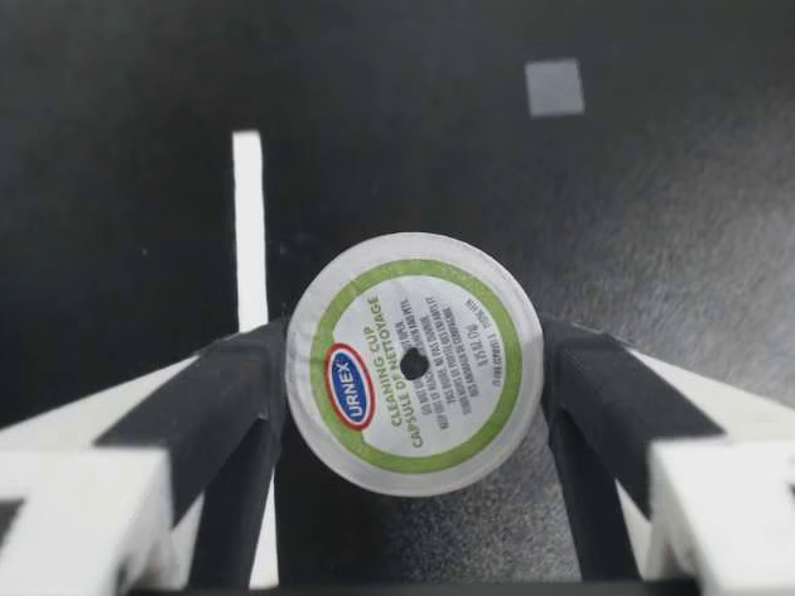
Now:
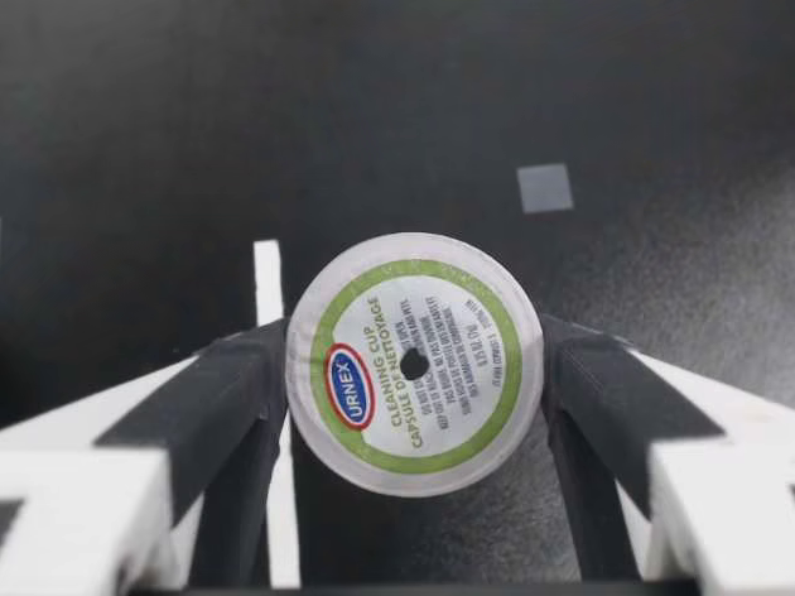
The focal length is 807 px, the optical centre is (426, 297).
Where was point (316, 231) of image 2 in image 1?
[301, 123]
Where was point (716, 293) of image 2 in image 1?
[732, 211]
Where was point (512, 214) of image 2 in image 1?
[519, 118]
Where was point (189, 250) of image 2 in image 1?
[161, 136]
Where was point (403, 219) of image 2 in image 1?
[398, 114]
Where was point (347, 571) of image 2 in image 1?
[323, 487]
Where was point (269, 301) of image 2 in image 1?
[248, 196]
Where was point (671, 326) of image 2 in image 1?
[682, 244]
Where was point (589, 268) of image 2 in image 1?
[598, 177]
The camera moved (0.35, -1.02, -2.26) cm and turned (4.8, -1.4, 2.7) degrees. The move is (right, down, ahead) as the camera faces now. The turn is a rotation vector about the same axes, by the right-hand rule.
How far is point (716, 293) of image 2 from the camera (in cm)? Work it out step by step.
Match in image 1: (732, 211)
Lens distortion: small
With the camera's turn undone = (732, 211) rotated by (-4.8, 1.4, -2.7) degrees = (750, 264)
Shift in x = 750 - 716 = 34 px
Pixels from centre = 750 - 426 = 324 px
Depth = (focal length * move right - pixels from centre * move ahead) / shift = (807 * 0.35 - 324 * (-2.26)) / 34 = (282.45 - (-732.24)) / 34 = 1014.69 / 34 = 29.8 cm
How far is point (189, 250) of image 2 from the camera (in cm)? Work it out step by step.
Match in image 1: (161, 136)
Lens distortion: small
With the camera's turn undone = (161, 136) rotated by (-4.8, 1.4, -2.7) degrees = (180, 218)
Shift in y = 218 - 250 = -32 px
Pixels from centre = 218 - 297 = -79 px
Depth = (focal length * move down - pixels from centre * move ahead) / shift = (807 * (-1.02) - (-79) * (-2.26)) / (-32) = (-823.14 - 178.54) / (-32) = -1001.68 / (-32) = 31.3 cm
